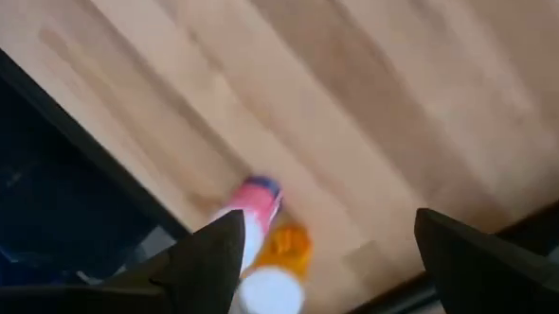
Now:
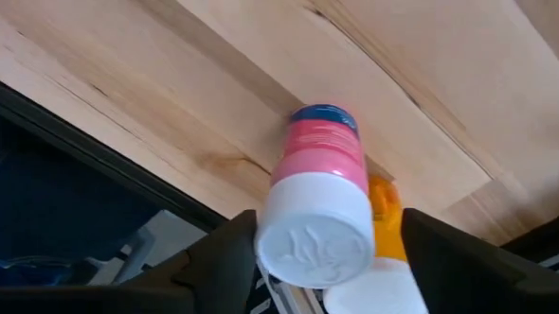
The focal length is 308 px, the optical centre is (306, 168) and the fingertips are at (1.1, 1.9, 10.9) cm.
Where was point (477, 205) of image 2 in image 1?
[363, 258]
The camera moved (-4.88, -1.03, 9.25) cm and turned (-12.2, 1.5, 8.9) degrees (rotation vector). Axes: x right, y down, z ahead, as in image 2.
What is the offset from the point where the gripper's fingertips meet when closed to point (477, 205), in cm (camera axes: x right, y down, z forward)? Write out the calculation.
Match in image 1: (363, 258)
Lens distortion: small
Without the rotation = (363, 258) rotated by (12.2, -1.5, -8.9) degrees = (361, 181)
Disparity in x = 361 - 477 = -116 px
Pixels from centre = 361 - 306 = 55 px
Depth = (focal length * move right - pixels from centre * move ahead) / disparity = (308 * (-4.88) - 55 * 9.25) / (-116) = (-1503.04 - 508.75) / (-116) = -2011.79 / (-116) = 17.3 cm
Right of the camera = (x - centre x) * depth / focal length = (477 - 306) * 17.3 / 308 = 9.6 cm
Down from the camera = (y - centre y) * depth / focal length = (205 - 168) * 17.3 / 308 = 2.1 cm
Offset = (right, down, depth) - fingertips = (9.6, 2.1, 17.3) - (1.1, 1.9, 10.9) = (8.5, 0.2, 6.4) cm
Between the fingers? no
